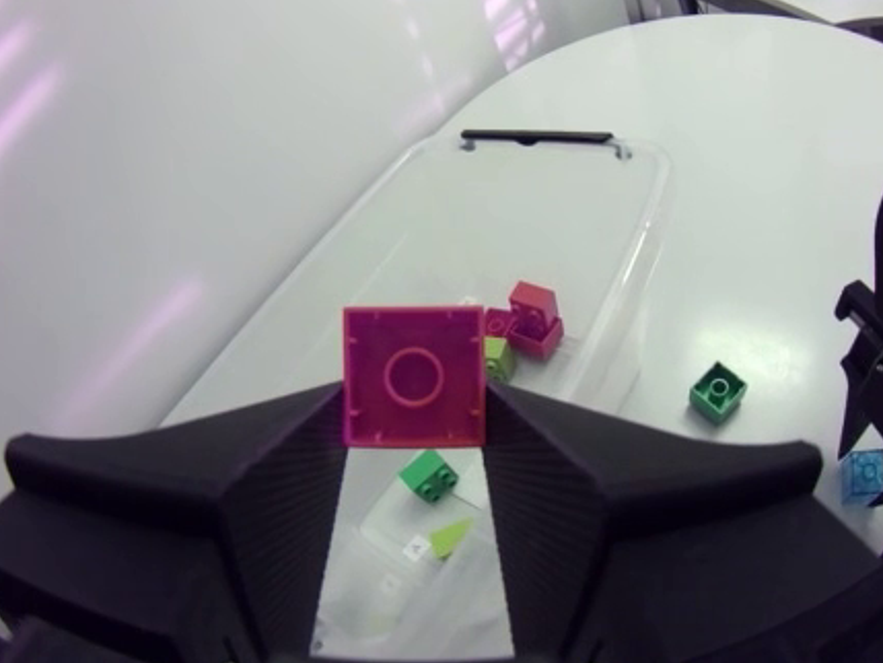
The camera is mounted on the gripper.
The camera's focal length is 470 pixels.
Check whether the width of the red brick @ x=416, y=373 is under 2 inches. Write 1 for yes and 0 for no.
1
Work out whether the red brick @ x=416, y=373 or the green brick @ x=719, y=394 is the more distant one.
the green brick
What's the camera depth reading for the container (inches)? Write numbers in words.
ten inches
The container @ x=599, y=178 and the green brick @ x=719, y=394: distance (inches)? Write numbers in words.
seven inches
